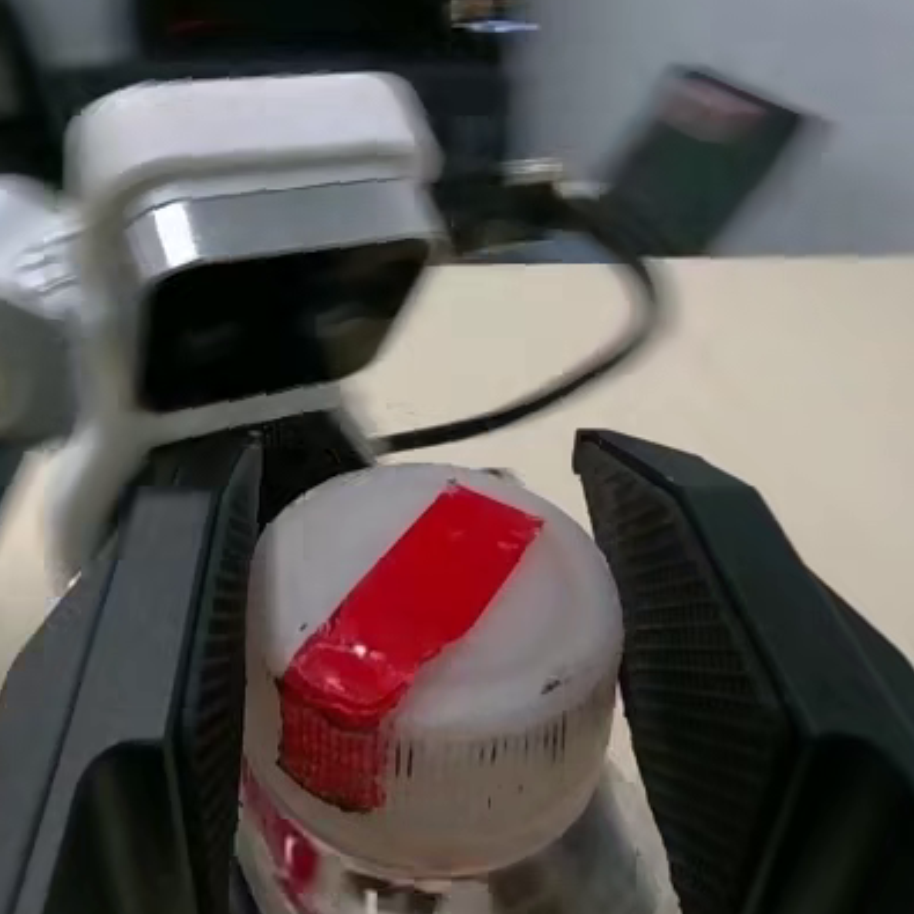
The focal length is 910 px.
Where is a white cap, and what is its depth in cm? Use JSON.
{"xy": [482, 767], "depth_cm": 7.9}
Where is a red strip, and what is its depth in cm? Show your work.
Position in the image: (445, 570)
Edges: (303, 785), (474, 494)
Span in pixels = sqrt((474 - 303)**2 + (785 - 494)**2) = 338 px
True span ~ 3.2 cm
Depth = focal length * true span / span in pixels = 910 * 3.2 / 338 = 8.6 cm
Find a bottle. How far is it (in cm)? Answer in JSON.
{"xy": [436, 618], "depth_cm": 8.2}
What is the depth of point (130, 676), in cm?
6.2
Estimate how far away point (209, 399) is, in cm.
14.7
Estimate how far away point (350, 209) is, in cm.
12.6
